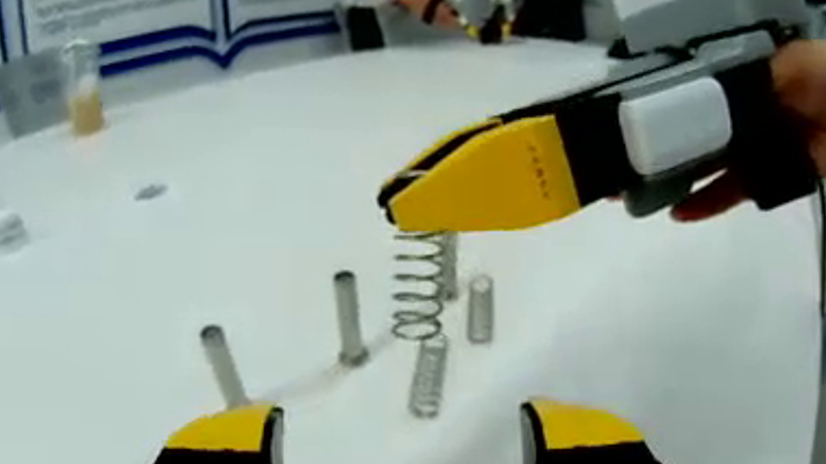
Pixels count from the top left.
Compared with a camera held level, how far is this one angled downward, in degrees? 30°
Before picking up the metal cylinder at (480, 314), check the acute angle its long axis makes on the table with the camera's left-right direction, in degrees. 83°
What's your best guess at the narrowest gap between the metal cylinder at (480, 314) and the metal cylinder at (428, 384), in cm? 1.6 cm
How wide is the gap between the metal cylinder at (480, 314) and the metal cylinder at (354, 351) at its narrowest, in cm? 6.1 cm
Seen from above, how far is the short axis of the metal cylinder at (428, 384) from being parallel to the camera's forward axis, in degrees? 82°
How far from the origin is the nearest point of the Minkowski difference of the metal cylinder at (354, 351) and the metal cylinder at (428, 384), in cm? 2.9 cm
